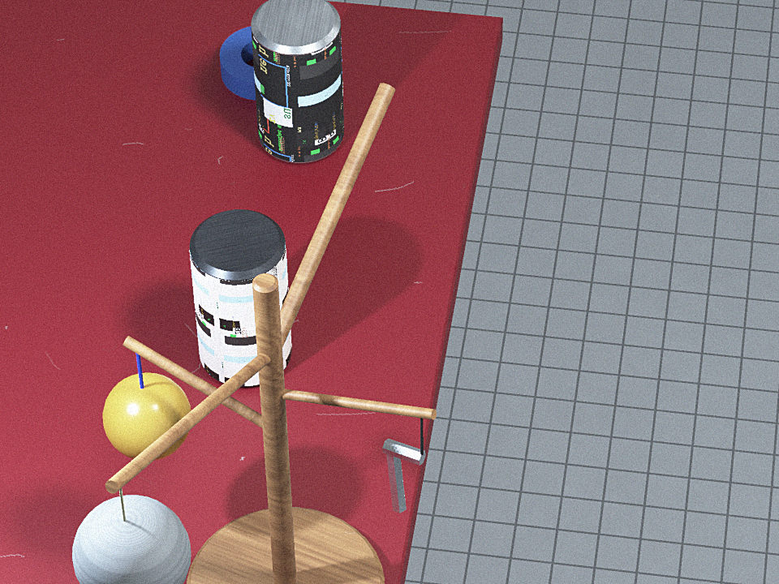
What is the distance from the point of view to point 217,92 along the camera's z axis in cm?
222.7

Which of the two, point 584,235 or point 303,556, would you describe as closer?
point 303,556

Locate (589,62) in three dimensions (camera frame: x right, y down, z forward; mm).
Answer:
(223, -256, 3185)

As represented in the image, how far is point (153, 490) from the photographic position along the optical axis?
1.969 m

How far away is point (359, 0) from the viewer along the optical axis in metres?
3.256

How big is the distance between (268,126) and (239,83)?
0.245 ft

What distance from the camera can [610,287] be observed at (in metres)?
2.962

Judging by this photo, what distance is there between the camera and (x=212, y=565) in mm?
1909

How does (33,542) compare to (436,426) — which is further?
(436,426)

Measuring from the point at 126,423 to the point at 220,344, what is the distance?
0.202 metres

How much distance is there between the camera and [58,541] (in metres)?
1.941

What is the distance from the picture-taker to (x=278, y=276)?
1960 mm

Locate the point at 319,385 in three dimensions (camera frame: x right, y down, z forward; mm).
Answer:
(-50, 67, 2029)

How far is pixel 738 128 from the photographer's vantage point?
311.3 cm

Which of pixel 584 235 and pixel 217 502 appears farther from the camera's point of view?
pixel 584 235

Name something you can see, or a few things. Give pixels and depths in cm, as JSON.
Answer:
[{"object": "ball", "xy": [131, 544], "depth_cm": 157.8}]

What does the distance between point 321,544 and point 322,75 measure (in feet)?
1.247

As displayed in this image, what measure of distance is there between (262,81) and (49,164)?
0.602 ft
